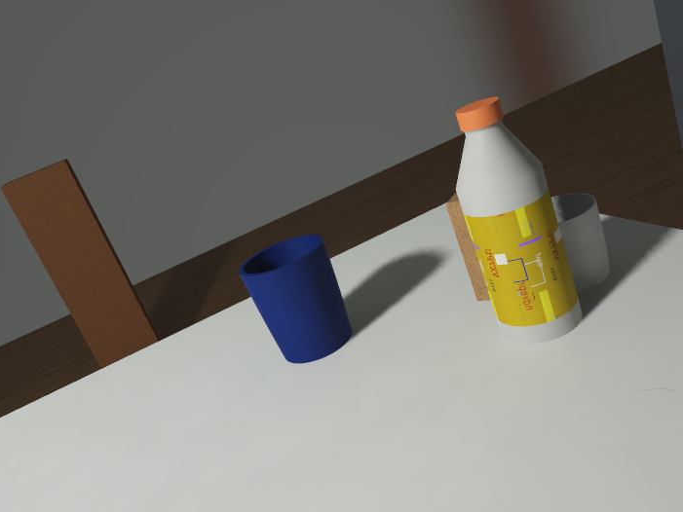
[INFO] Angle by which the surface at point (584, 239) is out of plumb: 1°
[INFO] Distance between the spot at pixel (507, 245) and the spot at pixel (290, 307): 19.4 centimeters
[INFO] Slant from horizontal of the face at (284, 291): 87°
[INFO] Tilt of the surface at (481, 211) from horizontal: 90°
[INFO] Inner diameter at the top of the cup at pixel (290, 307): 7.1 centimeters
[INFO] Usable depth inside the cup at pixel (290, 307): 8.9 centimeters
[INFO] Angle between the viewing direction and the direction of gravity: 72°
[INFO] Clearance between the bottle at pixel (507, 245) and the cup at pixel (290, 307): 13.6 centimeters
